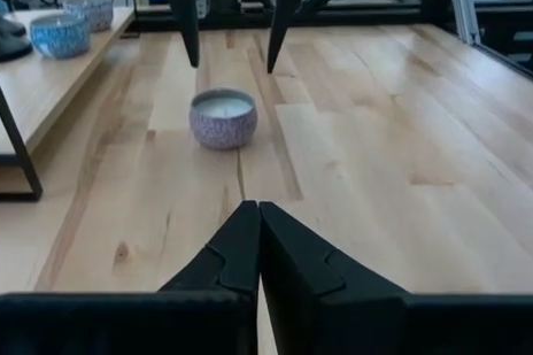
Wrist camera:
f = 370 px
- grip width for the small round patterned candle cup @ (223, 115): 5.9 cm
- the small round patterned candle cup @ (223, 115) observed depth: 34.5 cm
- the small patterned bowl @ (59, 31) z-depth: 39.1 cm
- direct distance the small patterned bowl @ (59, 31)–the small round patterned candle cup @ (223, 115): 20.2 cm
